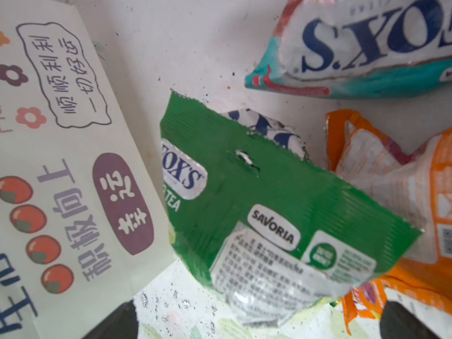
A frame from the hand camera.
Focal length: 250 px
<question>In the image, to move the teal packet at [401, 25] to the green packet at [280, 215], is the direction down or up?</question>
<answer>down</answer>
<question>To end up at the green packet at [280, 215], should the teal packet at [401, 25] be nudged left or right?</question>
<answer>left</answer>
